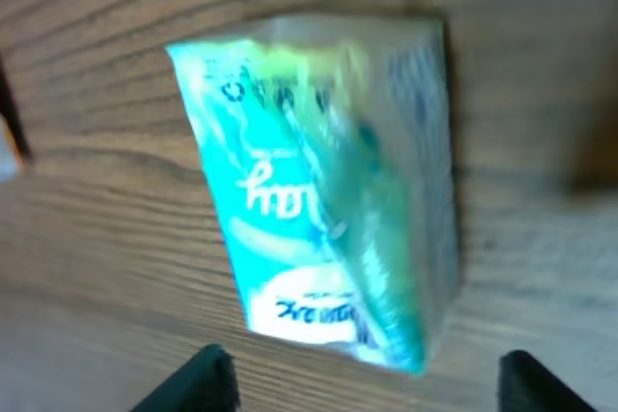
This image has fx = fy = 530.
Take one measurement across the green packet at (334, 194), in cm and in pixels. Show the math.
Physical span ~ 5.0 cm
Endpoints: (216, 203), (452, 187)
Apparent span = sqrt((452 - 216)**2 + (203 - 187)**2) = 237 px
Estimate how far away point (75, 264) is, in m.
0.208
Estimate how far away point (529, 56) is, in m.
0.102
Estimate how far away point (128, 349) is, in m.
0.220
